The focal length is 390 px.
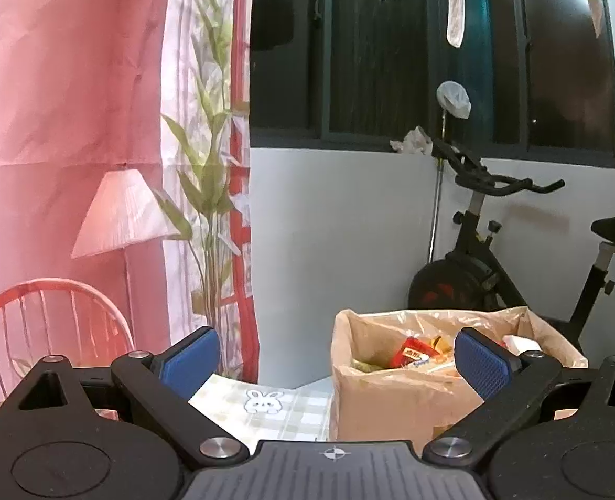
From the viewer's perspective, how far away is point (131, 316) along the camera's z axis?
1.930 ft

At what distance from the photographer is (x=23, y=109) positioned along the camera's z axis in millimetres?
347

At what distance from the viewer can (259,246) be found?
135.8 centimetres

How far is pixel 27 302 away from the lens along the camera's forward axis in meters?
0.382

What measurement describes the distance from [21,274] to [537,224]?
1702 mm

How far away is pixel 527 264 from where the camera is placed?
4.950ft

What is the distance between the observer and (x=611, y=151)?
1.171m

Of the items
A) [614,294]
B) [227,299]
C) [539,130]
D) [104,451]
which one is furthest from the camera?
[539,130]

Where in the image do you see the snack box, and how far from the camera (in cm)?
(385,402), 37.4 cm

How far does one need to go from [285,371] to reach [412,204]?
3.100ft

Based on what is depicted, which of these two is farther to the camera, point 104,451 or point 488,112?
point 488,112

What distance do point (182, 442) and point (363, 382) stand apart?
1.102 ft

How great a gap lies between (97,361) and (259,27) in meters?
1.400

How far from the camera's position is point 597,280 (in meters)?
1.038

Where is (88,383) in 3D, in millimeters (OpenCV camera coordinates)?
(-56, 34, 84)

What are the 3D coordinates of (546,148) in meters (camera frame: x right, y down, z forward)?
(1.058, -0.452, 1.473)

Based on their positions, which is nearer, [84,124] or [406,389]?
[406,389]

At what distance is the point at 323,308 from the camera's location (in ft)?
5.154
